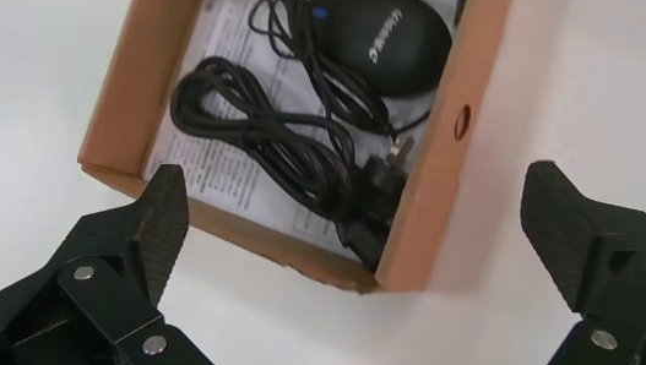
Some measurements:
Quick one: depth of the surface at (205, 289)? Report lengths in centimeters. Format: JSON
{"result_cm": 36.7}
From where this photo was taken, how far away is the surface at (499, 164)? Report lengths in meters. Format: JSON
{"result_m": 0.284}
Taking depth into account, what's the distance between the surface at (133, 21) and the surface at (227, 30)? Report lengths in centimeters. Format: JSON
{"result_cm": 6.6}
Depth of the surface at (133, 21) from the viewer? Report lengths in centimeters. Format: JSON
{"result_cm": 36.5}
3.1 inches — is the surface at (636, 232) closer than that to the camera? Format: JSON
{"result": false}
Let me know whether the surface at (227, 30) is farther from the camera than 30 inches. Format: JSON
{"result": false}
